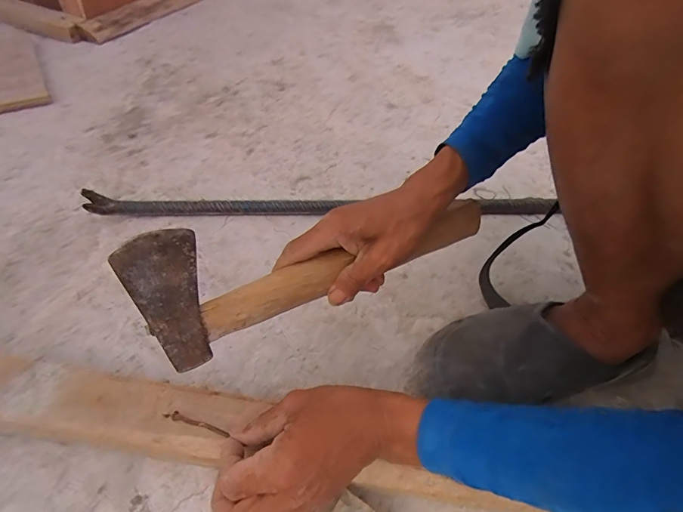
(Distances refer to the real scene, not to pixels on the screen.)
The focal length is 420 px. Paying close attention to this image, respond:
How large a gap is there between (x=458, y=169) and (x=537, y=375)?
0.678 feet

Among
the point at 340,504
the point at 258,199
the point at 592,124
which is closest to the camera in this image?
the point at 592,124

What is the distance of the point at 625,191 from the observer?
227 millimetres

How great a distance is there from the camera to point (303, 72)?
2.983ft

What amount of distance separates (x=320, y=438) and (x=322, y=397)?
30mm

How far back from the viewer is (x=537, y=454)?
0.263 metres

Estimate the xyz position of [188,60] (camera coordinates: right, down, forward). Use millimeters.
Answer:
(-328, -418, 906)

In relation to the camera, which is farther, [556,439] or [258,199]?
[258,199]

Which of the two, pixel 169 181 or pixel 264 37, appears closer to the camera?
pixel 169 181

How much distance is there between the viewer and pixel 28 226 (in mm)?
563

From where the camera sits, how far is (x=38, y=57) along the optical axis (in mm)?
859

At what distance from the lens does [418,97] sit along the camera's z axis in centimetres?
87.0

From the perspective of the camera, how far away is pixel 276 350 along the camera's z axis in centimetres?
46.2

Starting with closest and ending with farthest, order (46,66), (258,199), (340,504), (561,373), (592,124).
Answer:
(592,124) < (340,504) < (561,373) < (258,199) < (46,66)

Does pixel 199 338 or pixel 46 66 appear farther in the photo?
pixel 46 66

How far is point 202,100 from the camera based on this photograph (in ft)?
2.653

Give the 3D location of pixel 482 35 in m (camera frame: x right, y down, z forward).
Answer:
(0.351, -0.549, 1.055)

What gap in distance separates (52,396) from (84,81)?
2.212ft

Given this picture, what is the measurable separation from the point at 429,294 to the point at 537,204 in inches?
9.68

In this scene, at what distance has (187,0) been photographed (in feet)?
3.684

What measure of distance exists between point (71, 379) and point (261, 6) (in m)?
1.099

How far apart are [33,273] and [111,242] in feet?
0.301

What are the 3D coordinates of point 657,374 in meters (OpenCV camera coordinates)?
(0.349, 0.130, 0.467)
